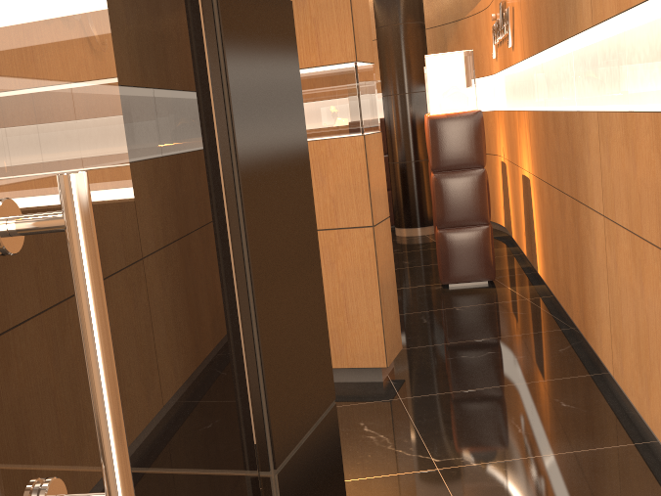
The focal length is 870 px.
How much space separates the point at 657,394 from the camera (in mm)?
3573

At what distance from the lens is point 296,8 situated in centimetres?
484

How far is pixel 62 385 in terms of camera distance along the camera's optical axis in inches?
31.0

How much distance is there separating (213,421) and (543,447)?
2.94m

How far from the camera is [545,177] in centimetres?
637

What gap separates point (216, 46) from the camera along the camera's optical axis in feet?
4.78

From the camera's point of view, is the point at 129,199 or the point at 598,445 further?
the point at 598,445

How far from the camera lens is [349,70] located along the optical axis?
4.81 m

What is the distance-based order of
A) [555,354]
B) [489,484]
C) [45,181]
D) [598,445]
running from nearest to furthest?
1. [45,181]
2. [489,484]
3. [598,445]
4. [555,354]

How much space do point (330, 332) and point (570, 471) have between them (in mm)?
1825

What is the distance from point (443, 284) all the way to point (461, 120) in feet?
4.62

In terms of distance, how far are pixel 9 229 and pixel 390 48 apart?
33.8ft

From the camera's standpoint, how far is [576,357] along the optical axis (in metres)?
5.21

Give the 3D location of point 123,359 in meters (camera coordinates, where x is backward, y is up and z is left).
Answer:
(-0.95, -0.12, 0.23)

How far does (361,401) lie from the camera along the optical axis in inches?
189

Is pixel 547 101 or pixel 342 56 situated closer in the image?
pixel 342 56

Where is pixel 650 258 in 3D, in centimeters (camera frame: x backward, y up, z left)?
(-349, -4, -127)

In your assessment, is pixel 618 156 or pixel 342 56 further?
pixel 342 56

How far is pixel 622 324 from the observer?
4.13m

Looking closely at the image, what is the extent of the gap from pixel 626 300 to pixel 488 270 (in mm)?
3500

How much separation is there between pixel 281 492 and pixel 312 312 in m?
0.39

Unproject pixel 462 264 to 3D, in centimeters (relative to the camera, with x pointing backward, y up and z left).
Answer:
(-751, -14, -114)

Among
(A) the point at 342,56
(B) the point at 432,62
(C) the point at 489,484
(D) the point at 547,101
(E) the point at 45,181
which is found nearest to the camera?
(E) the point at 45,181
